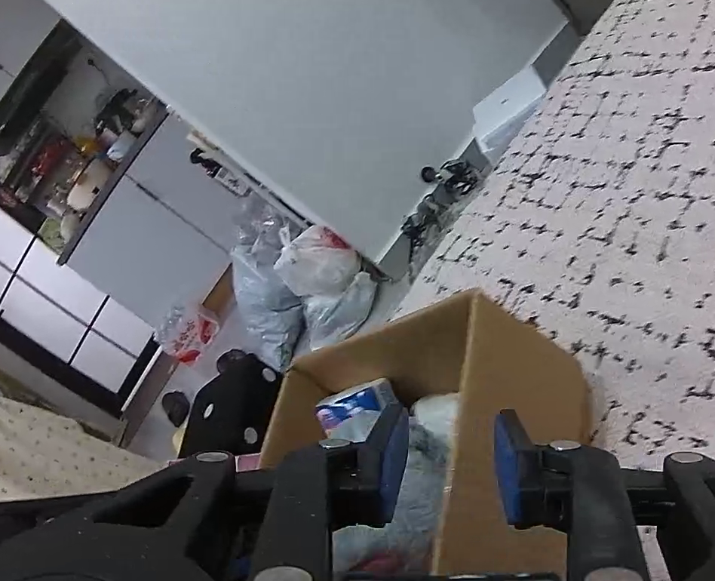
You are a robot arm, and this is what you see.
The spot at pixel (274,306) vs the spot at pixel (525,166): is the first one nearer the camera?
(A) Yes (B) No
B
How far does the spot at pixel (274,306) sit from the spot at pixel (682,489)?
(A) 759.0 centimetres (B) 158.5 centimetres (C) 1660.6 centimetres (D) 346.9 centimetres
B
quick q: the spot at pixel (682,489) farther from cam than the spot at pixel (464,504)?
(A) No (B) Yes
A
What distance is the spot at pixel (9,216) from the camera at?
(A) 255.2 centimetres (B) 117.1 centimetres
A
Which one is closer to the lens, the spot at pixel (348,269) or the spot at pixel (707,42), in this image?
(A) the spot at pixel (348,269) (B) the spot at pixel (707,42)
B
Determine the distance from the spot at pixel (348,269) to the spot at pixel (525,166).
(A) 206.1 centimetres (B) 52.0 centimetres (C) 26.1 centimetres (D) 103.5 centimetres
D
How far is the spot at pixel (707,42) from the spot at pixel (9,216)?
(A) 79.3 centimetres (B) 195.8 centimetres (C) 124.6 centimetres (D) 307.7 centimetres
D
